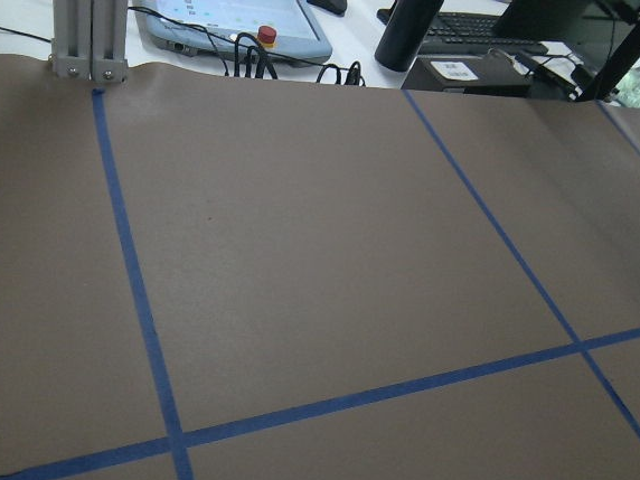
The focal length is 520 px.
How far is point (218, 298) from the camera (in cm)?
40.9
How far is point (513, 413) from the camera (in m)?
0.43
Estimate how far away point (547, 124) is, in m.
0.77
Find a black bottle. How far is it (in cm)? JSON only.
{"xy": [413, 16], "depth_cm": 87.8}
